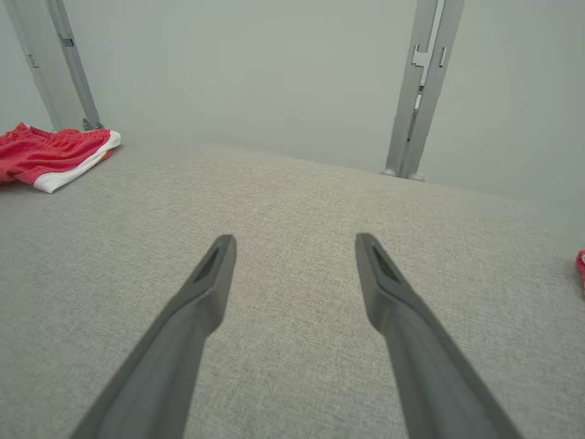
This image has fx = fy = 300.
Measured from the camera, the point at (340, 17) is 579 millimeters away.
As the crow flies, the point at (340, 17) to the point at (317, 221) is 486 millimeters.
Of the two, the point at (75, 402) and the point at (407, 132), the farther is the point at (407, 132).
The photo places the point at (375, 225) at a depth of 298 millimeters.
The point at (375, 225) lies at a distance from the point at (407, 132) of about 432 millimeters.
